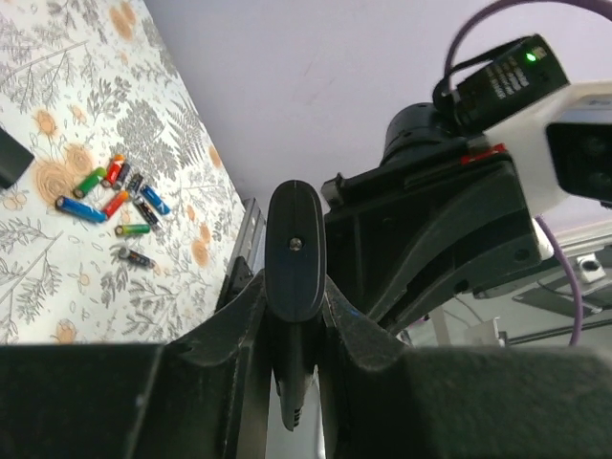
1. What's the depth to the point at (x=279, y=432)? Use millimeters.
547 millimeters.
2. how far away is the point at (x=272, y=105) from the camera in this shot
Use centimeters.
Around 67.0 centimeters.
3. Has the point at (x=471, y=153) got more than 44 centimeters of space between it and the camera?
No
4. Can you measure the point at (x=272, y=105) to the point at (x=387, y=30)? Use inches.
approx 8.9 inches
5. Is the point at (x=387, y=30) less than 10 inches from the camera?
No
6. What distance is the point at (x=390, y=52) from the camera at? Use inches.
It's roughly 24.4 inches from the lens.
